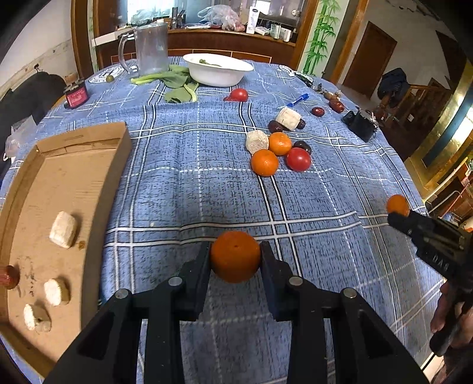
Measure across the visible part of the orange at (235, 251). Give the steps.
Physical span: about 3.3 cm
Edges: (235, 230), (235, 283)
Apparent span = 283 - 230 = 53 px
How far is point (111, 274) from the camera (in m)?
0.124
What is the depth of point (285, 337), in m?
0.118
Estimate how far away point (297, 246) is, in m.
0.169
